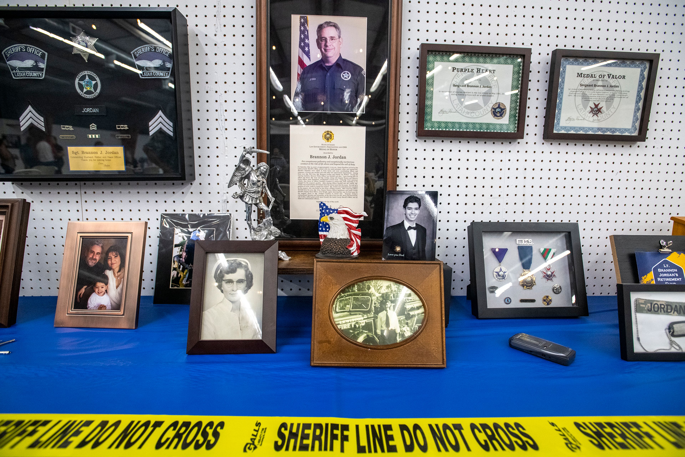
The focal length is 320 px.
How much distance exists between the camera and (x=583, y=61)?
1.26m

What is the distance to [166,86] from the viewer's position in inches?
46.3

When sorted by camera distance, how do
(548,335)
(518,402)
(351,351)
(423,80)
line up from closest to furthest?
(518,402) < (351,351) < (548,335) < (423,80)

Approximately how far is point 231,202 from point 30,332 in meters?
0.74

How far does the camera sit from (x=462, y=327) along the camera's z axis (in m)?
1.08

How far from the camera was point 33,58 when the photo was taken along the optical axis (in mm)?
1155

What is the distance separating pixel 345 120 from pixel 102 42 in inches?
35.8

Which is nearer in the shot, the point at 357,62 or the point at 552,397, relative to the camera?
the point at 552,397

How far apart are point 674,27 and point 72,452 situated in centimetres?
226

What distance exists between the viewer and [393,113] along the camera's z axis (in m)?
1.22

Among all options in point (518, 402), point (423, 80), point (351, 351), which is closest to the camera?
point (518, 402)

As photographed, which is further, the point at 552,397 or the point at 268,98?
the point at 268,98

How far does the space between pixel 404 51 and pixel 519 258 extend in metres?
0.89

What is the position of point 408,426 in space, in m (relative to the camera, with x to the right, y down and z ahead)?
(0.13, 0.39, 0.63)

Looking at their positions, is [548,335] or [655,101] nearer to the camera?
[548,335]

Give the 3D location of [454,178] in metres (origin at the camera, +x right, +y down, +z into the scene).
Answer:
(0.46, -0.20, 1.31)

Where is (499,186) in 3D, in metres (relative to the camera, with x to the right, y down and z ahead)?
(0.65, -0.17, 1.33)

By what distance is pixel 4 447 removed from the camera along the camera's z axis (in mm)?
572

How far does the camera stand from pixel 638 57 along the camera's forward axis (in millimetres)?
1257

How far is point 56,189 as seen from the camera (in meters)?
1.27

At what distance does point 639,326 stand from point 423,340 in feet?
2.03

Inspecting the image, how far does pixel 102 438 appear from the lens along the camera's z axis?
23.3 inches

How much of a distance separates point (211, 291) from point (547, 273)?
1.17m
